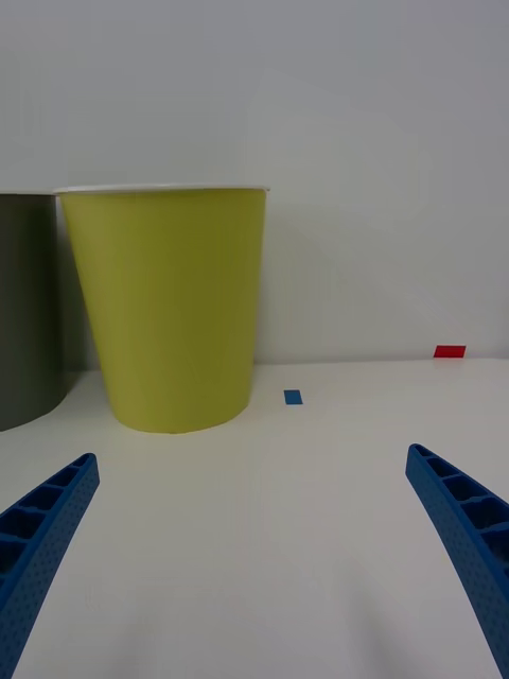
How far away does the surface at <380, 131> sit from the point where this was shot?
It's about 19.4 inches away.
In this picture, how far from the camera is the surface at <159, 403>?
15.7 inches, roughly.
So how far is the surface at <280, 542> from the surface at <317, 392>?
approx 9.5 inches
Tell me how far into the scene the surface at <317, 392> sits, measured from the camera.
Roughly 19.6 inches.
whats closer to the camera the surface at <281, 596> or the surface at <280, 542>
The surface at <281, 596>, by the look of it.
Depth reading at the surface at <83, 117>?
The surface at <83, 117> sits about 18.4 inches away.
